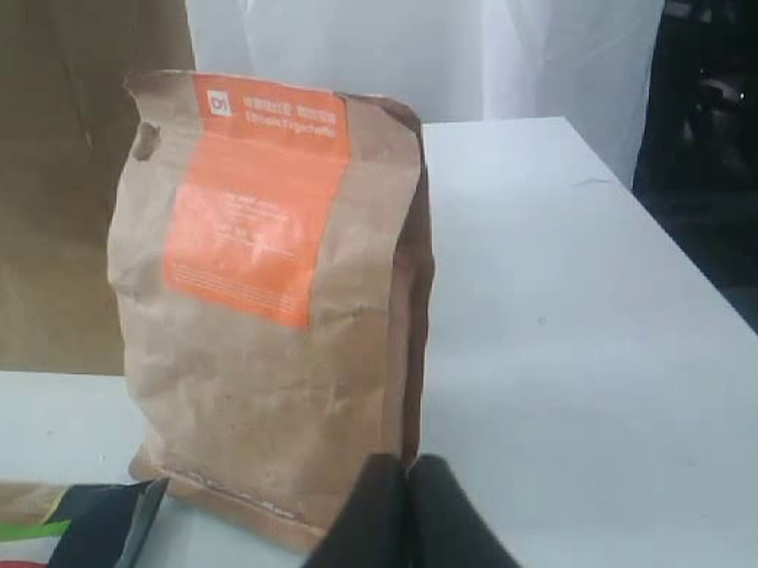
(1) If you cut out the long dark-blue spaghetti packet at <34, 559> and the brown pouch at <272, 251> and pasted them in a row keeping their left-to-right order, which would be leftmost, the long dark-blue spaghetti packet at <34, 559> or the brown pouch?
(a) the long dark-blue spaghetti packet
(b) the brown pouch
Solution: a
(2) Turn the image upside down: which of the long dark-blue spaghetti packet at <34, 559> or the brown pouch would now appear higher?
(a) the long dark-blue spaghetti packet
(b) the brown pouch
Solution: a
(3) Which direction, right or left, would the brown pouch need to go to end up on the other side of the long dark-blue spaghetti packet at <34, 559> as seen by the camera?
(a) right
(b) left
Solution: b
